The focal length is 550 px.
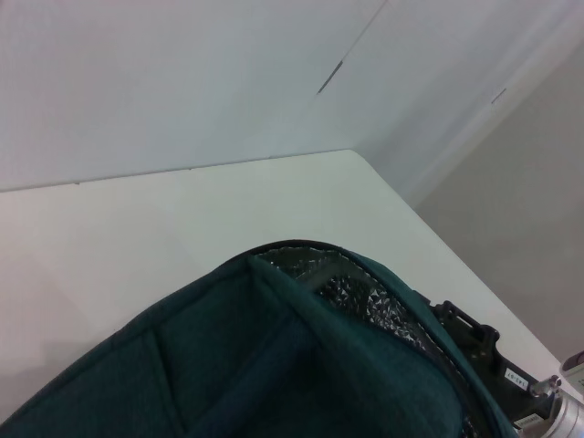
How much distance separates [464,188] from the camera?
5.467ft

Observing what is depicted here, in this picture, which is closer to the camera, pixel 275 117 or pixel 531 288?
pixel 275 117

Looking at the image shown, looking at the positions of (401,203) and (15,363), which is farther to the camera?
(401,203)

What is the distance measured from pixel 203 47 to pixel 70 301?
0.21 m

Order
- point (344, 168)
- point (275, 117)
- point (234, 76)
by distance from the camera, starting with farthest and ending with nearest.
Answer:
point (344, 168) > point (275, 117) > point (234, 76)

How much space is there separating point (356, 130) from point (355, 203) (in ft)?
0.41

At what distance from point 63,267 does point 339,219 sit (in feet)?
1.22

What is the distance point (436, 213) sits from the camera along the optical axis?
1725 mm

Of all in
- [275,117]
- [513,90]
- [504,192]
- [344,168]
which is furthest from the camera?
[504,192]

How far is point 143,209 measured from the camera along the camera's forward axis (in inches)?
19.06

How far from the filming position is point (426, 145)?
1.17m

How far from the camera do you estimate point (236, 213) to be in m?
0.56

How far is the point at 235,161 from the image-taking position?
62.2cm

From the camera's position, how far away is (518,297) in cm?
165.3

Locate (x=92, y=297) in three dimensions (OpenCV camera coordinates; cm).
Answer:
(-13.6, 5.3, 39.1)

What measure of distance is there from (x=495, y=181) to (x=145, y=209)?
1.35 meters

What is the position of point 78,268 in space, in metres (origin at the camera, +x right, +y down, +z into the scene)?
(-0.149, 0.034, 0.401)

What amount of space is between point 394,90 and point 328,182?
6.53 inches

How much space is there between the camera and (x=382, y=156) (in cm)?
101.5

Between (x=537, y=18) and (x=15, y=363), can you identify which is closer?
(x=15, y=363)

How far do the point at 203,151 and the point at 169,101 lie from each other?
0.351 ft

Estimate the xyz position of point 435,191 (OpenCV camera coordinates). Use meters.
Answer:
(0.457, -0.094, 1.709)

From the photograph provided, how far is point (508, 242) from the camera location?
163.2 centimetres
